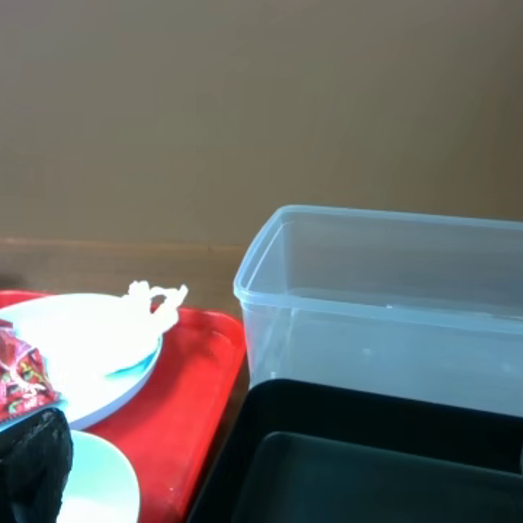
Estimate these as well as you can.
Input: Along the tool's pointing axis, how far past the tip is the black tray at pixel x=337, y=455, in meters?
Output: 0.162 m
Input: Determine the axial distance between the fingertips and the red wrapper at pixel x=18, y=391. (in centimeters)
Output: 20.4 cm
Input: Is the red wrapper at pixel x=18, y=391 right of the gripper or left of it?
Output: left
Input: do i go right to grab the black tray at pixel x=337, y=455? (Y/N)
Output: Y
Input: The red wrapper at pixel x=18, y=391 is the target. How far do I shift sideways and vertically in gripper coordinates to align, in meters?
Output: 0.209 m left, then 0.163 m down
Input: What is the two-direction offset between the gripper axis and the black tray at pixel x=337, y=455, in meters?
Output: 0.027 m right, then 0.180 m down
